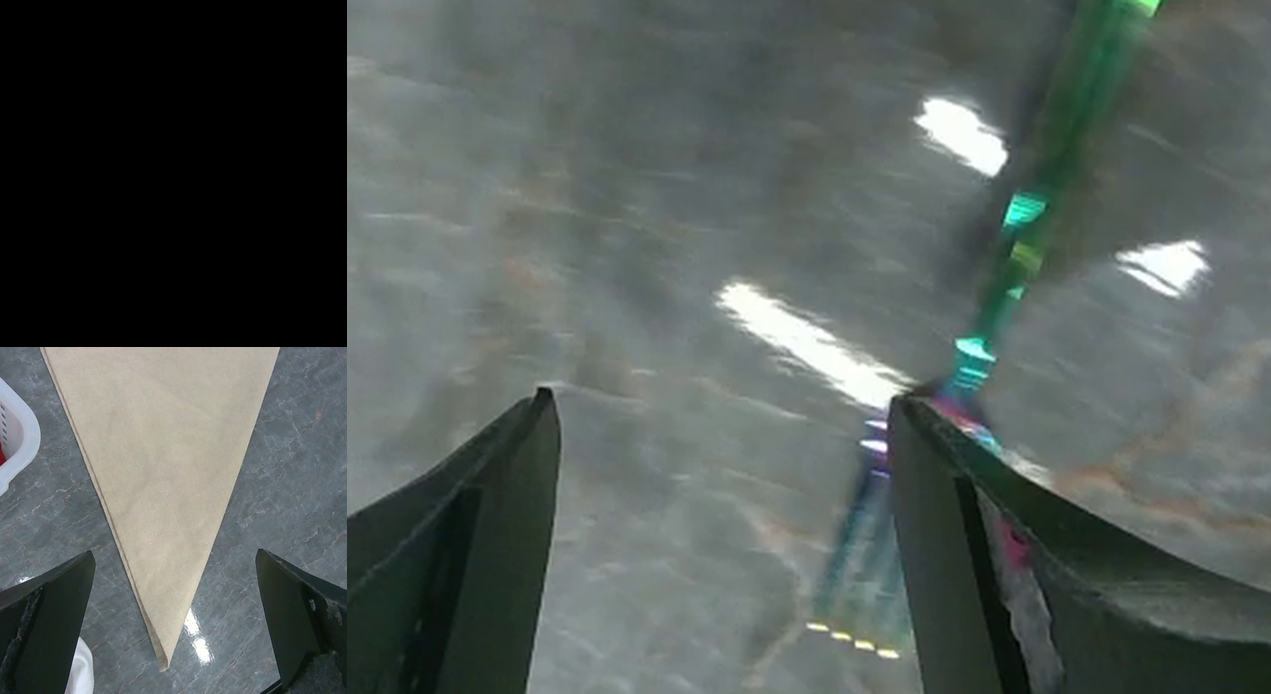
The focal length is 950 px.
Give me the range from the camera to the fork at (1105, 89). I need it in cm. 13.4 centimeters
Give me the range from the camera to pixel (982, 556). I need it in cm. 9.7 centimeters
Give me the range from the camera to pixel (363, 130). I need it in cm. 18.4 centimeters
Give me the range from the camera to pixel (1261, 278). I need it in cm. 14.5 centimeters
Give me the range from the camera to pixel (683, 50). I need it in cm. 15.1 centimeters
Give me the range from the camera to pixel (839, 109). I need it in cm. 14.9 centimeters
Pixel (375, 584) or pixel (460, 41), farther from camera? pixel (460, 41)
